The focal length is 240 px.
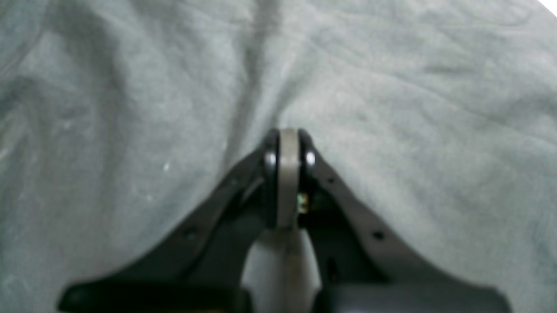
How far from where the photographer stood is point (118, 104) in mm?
140

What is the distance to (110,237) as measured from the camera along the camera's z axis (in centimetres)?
12.8

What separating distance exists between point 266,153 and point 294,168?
0.014 metres

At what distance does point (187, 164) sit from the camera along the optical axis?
13.9 centimetres

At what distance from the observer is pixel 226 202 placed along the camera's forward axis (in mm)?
75

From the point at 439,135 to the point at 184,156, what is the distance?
16.3 cm

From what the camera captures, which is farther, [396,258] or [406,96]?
[406,96]

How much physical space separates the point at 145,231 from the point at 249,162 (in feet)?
0.260

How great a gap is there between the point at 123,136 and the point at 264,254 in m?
0.106

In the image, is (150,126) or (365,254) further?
(150,126)

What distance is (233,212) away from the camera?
0.257ft

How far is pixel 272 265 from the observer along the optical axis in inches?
4.98

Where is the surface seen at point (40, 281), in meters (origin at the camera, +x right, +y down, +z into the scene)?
(-0.127, 0.064, 0.121)

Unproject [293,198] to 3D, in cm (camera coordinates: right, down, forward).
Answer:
(0.4, 1.7, 10.2)

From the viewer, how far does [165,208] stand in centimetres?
13.4

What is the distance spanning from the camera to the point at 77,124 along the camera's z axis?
138mm

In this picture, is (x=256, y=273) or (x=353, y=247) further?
(x=256, y=273)

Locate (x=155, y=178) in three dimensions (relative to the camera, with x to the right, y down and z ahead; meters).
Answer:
(-0.074, 0.011, 0.136)

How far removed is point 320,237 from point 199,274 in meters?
0.047

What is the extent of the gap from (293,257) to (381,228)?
0.074 metres

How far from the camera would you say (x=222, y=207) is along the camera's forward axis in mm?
73
